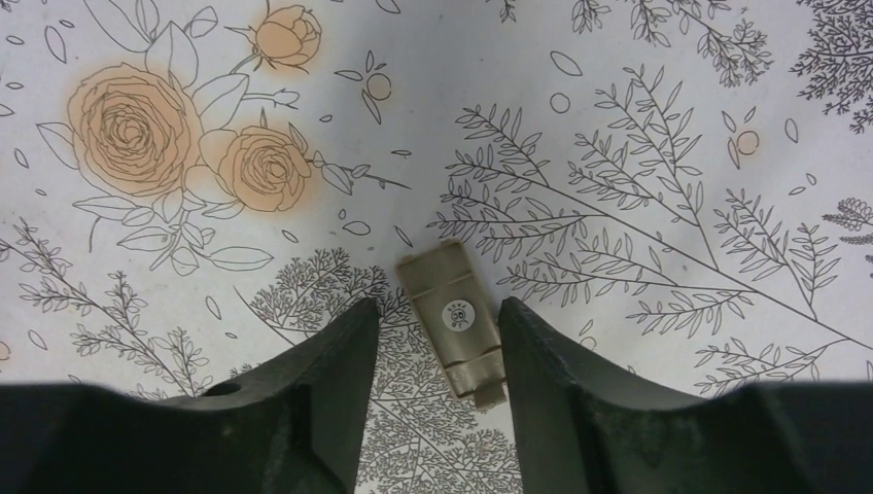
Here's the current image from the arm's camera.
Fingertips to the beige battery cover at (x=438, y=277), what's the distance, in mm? 10 millimeters
